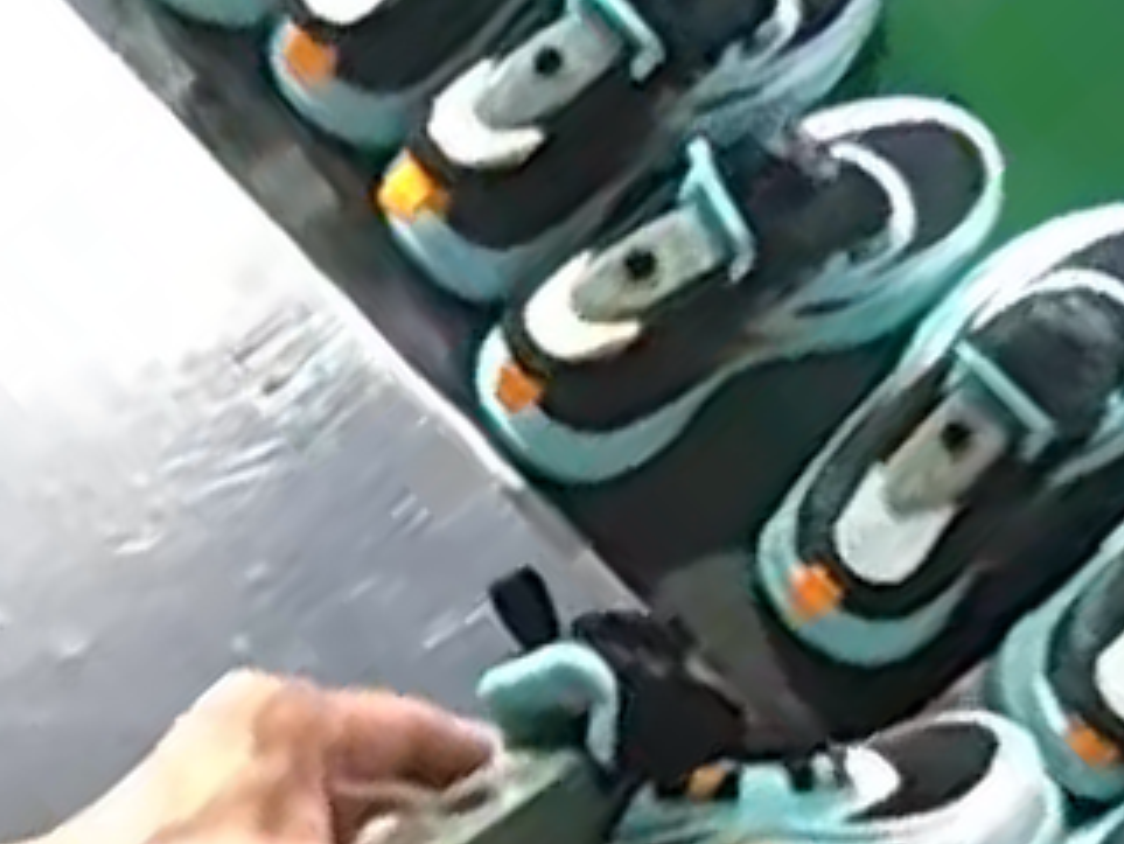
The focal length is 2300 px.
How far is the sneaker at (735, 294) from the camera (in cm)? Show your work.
Edges: (478, 419), (996, 138)
Real size across the view ≈ 19.9 cm
Apparent size = √((996 - 478)² + (419 - 138)²) = 589 px
Distance = focal length × real size / apparent size = 2300 × 19.9 / 589 = 77.7 cm
